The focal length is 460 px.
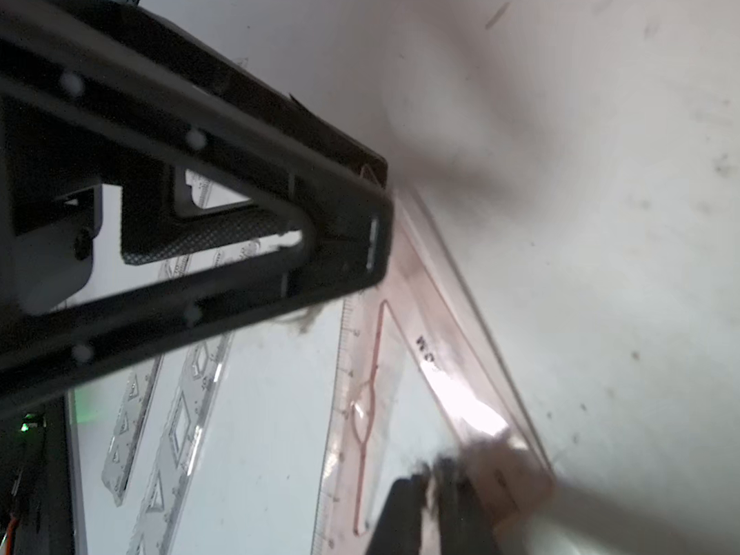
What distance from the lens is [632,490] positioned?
0.079 metres

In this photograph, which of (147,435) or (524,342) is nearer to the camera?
(524,342)

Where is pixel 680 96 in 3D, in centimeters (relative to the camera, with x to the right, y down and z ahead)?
(5.8, -3.1, 7.8)

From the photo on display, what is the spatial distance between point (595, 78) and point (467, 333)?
59mm

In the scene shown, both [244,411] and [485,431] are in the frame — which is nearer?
[485,431]

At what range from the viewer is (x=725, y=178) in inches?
2.82

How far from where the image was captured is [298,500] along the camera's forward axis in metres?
0.144

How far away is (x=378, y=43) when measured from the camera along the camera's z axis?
15.2 cm

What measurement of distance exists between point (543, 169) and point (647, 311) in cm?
3.6

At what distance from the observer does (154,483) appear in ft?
0.708

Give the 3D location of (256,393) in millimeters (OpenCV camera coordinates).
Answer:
(-38, 37, 170)

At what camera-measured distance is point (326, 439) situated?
0.139 metres

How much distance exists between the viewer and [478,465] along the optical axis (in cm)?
10.1

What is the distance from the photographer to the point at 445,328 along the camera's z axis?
0.373 feet

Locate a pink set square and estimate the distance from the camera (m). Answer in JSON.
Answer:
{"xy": [428, 355], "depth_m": 0.116}

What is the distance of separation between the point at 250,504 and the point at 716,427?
137 millimetres

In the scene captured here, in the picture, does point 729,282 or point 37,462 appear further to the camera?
point 37,462

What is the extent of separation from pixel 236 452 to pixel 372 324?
7.5cm
